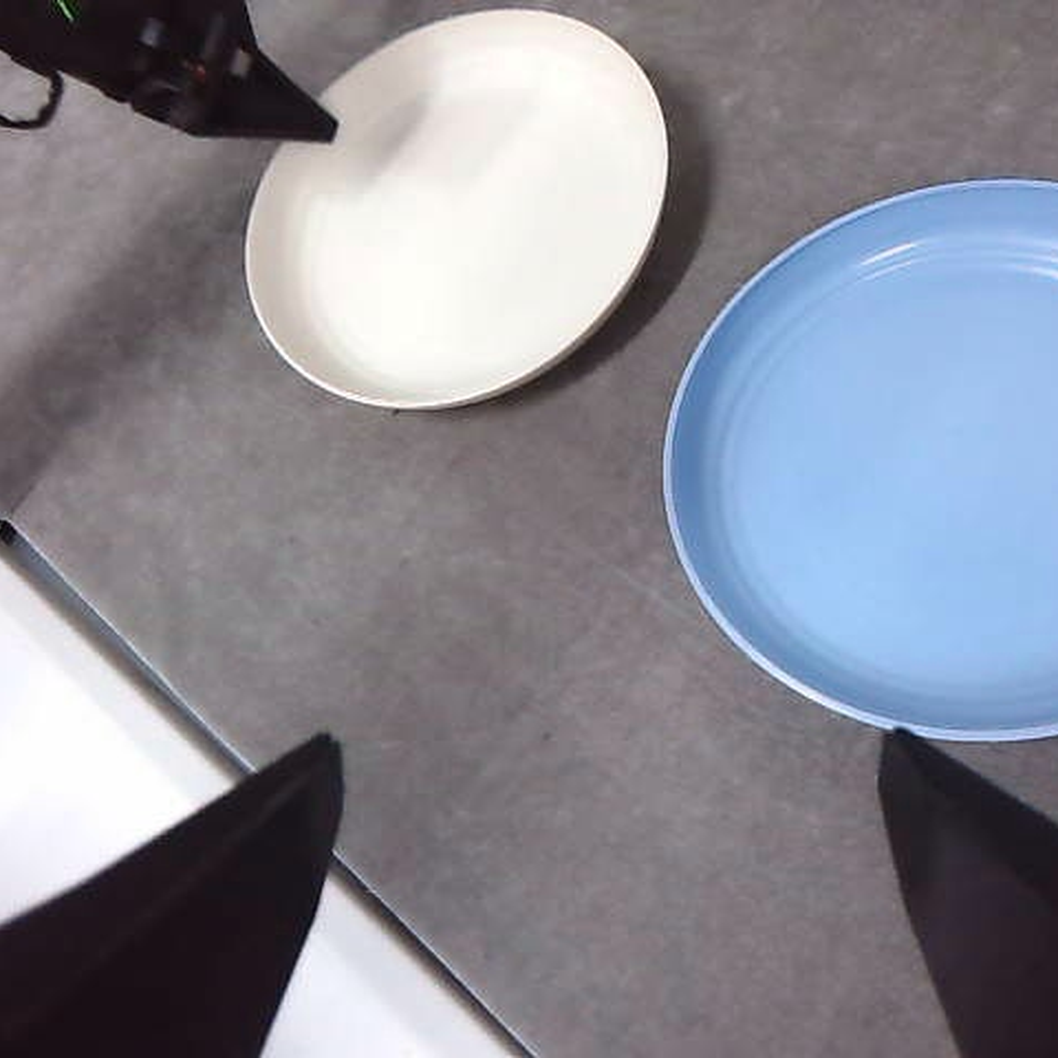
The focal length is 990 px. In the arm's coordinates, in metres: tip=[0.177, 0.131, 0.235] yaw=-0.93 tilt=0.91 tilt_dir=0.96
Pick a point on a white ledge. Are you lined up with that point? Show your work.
White ledge: pixel (20, 752)
Where the gripper would land if it went straight down: (867, 928)
Error right in the picture ≈ -0.347 m
Error up in the picture ≈ 0.078 m
Picture right, in the arm's axes = (cos(yaw), sin(yaw)) = (cos(-0.93), sin(-0.93)) = (0.598, -0.802)
Picture up, in the arm's axes = (-sin(yaw), cos(yaw)) = (0.802, 0.598)
Move = error right * picture right + error up * picture up = -0.347 * (0.598, -0.802) + 0.078 * (0.802, 0.598) = (-0.145, 0.325) m
New position = tip + move = (0.177, 0.131) + (-0.145, 0.325) = (0.032, 0.456) m
Distance to move = sqrt((-0.145)^2 + 0.325^2) = 0.356 m
Lined up (within 0.02 m)? 0.356 >= 0.02, so no
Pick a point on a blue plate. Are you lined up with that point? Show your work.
Blue plate: pixel (990, 441)
Where the gripper would land if it went straight down: (867, 928)
Error right in the picture ≈ 0.060 m
Error up in the picture ≈ 0.152 m
Picture right, in the arm's axes = (cos(yaw), sin(yaw)) = (cos(-0.93), sin(-0.93)) = (0.598, -0.802)
Picture up, in the arm's axes = (-sin(yaw), cos(yaw)) = (0.802, 0.598)
Move = error right * picture right + error up * picture up = 0.060 * (0.598, -0.802) + 0.152 * (0.802, 0.598) = (0.158, 0.043) m
New position = tip + move = (0.177, 0.131) + (0.158, 0.043) = (0.335, 0.174) m
Distance to move = sqrt(0.158^2 + 0.043^2) = 0.164 m
Lined up (within 0.02 m)? 0.164 >= 0.02, so no
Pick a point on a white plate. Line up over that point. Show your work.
White plate: pixel (463, 199)
Where the gripper would land if it went straight down: (867, 928)
Error right in the picture ≈ -0.146 m
Error up in the picture ≈ 0.317 m
Picture right, in the arm's axes = (cos(yaw), sin(yaw)) = (cos(-0.93), sin(-0.93)) = (0.598, -0.802)
Picture up, in the arm's axes = (-sin(yaw), cos(yaw)) = (0.802, 0.598)
Move = error right * picture right + error up * picture up = -0.146 * (0.598, -0.802) + 0.317 * (0.802, 0.598) = (0.167, 0.307) m
New position = tip + move = (0.177, 0.131) + (0.167, 0.307) = (0.344, 0.438) m
Distance to move = sqrt(0.167^2 + 0.307^2) = 0.349 m
Lined up to begin with (within 0.02 m)? 0.349 >= 0.02, so no
